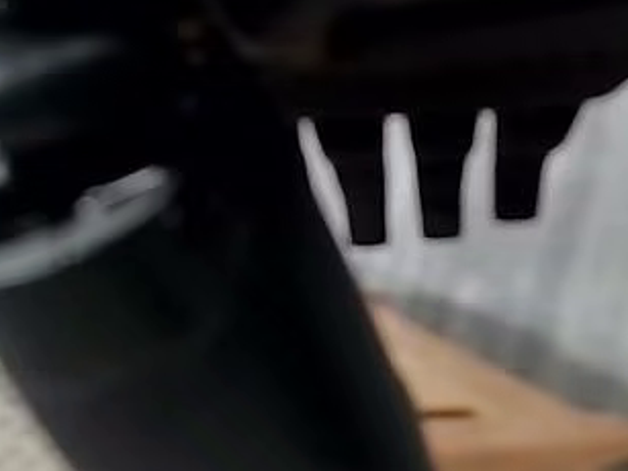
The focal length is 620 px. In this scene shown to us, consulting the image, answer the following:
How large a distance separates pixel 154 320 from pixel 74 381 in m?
0.011

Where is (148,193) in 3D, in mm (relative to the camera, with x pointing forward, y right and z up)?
(58, -14, 4)

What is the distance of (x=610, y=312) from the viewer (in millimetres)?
613

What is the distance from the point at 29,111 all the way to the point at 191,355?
25 mm

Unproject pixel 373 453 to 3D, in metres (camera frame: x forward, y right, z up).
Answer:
(0.071, 0.007, -0.025)

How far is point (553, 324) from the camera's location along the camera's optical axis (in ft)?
2.173

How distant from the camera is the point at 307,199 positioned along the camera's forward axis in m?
0.067

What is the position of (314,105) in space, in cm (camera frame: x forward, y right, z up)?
(7.0, 0.0, 1.5)

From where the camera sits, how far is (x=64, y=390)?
6.4 centimetres

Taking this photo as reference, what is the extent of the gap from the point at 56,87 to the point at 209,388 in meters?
0.030

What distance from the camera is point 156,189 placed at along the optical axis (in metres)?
0.058

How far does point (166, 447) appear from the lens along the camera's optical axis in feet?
0.217

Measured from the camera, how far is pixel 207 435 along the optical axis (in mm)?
65

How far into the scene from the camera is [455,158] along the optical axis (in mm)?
111

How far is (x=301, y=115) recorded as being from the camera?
7.2 centimetres

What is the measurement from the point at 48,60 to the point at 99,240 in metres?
0.016
